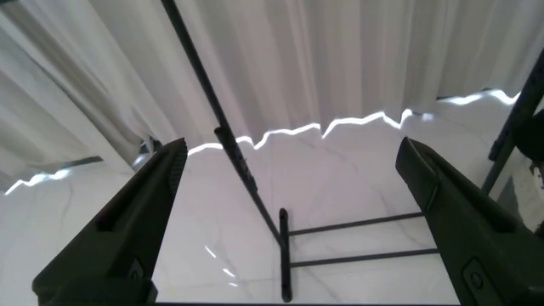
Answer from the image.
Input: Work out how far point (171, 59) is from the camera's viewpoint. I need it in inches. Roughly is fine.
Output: Its depth is about 51 in.
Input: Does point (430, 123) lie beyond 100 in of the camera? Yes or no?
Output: No.
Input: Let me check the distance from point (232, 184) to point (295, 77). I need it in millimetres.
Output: It's about 655 mm.
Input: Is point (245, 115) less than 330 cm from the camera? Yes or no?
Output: Yes.
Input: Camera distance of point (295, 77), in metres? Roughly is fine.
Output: Approximately 1.42 m.
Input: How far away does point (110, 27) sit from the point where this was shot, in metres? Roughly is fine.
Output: About 1.16 m.
